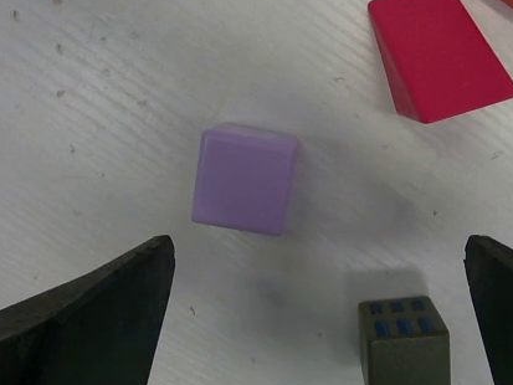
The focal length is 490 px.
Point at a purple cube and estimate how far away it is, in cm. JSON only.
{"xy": [245, 179], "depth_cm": 15.0}
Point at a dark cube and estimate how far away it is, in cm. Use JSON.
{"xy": [404, 354], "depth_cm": 16.3}
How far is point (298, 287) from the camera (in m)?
0.189
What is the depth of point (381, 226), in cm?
18.5
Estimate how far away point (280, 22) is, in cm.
17.0
